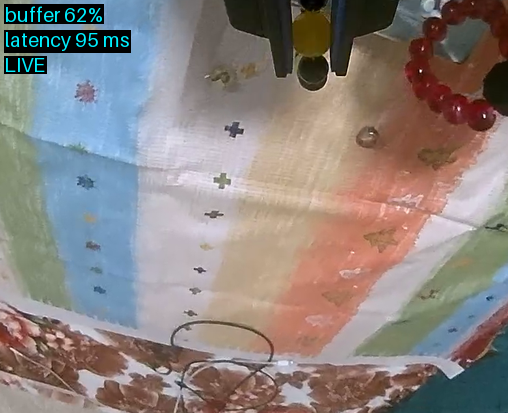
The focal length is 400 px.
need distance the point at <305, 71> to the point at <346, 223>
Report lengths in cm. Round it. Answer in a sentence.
The point at <305, 71> and the point at <346, 223> sit about 31 centimeters from each other.
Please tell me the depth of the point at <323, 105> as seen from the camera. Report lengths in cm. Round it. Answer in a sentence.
Measured from the camera, the point at <323, 105> is 32 centimeters away.
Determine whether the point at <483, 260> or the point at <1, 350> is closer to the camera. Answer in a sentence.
Of the two, the point at <483, 260> and the point at <1, 350>, the one nearest the camera is the point at <483, 260>.
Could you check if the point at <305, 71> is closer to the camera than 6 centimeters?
Nope
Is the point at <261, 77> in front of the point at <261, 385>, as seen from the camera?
Yep
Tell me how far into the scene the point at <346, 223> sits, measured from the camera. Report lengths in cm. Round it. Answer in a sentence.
From where the picture was taken, the point at <346, 223> is about 42 centimeters away.
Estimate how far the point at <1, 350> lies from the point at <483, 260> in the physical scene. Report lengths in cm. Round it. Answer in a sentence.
The point at <483, 260> and the point at <1, 350> are 94 centimeters apart.
